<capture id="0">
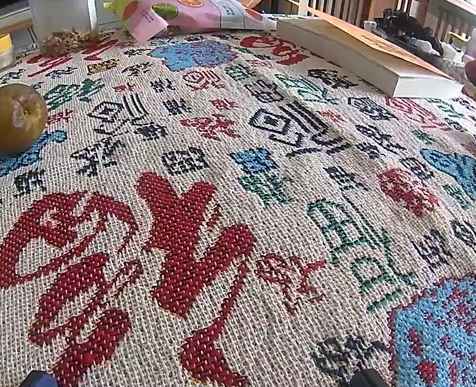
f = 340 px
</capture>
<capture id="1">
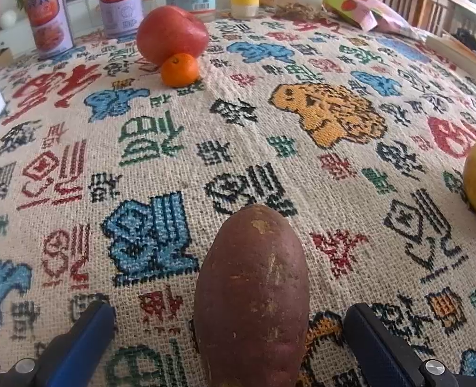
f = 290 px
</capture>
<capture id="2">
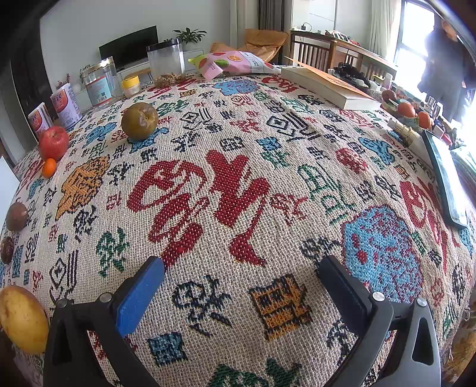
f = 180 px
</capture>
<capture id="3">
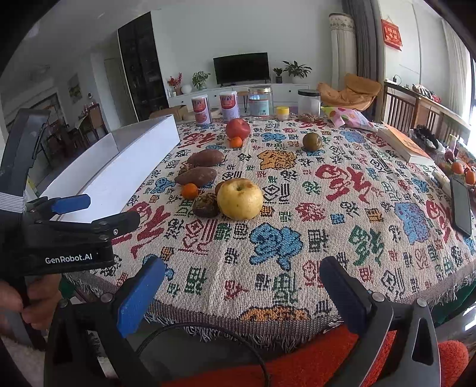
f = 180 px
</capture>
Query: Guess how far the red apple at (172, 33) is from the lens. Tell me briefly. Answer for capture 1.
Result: Roughly 222 mm.
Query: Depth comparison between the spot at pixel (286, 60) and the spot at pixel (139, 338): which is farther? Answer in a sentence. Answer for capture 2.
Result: The spot at pixel (286, 60), it's more distant.
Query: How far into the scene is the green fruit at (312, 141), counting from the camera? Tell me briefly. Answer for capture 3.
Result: Around 395 mm.
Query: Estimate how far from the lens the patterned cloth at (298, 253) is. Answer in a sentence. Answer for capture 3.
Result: The patterned cloth at (298, 253) sits about 228 mm away.
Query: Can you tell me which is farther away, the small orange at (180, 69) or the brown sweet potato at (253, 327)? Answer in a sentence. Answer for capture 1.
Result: The small orange is the farther one.
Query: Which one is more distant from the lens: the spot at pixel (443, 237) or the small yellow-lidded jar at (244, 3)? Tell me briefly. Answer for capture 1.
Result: Farther: the small yellow-lidded jar at (244, 3)
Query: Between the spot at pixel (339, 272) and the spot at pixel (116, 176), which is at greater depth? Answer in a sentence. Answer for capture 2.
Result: The spot at pixel (116, 176) is more distant.
